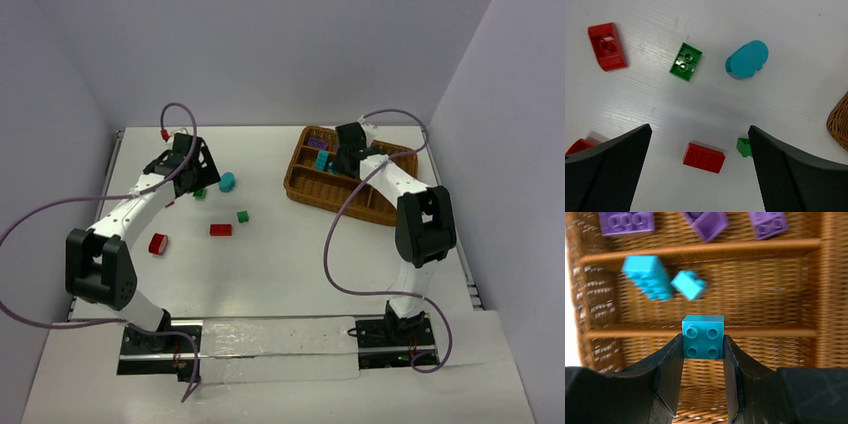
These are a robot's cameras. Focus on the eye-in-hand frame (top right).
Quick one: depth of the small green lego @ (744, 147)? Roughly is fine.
About 27 cm.
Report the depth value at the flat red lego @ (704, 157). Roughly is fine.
About 28 cm.
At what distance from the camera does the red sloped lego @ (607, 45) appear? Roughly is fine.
About 23 cm.
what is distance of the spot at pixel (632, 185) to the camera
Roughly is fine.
About 12 cm.
